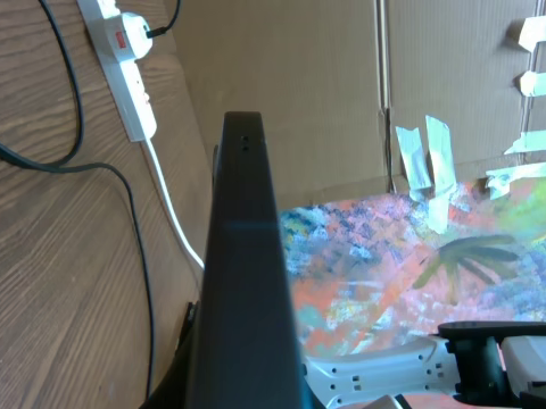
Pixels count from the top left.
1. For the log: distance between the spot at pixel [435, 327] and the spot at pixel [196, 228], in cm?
around 90cm
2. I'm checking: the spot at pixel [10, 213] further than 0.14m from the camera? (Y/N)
Y
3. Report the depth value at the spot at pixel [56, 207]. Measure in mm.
around 308mm
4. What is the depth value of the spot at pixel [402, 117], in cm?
around 91cm
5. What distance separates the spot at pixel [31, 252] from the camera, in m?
around 0.27m
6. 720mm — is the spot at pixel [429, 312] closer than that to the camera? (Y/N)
N
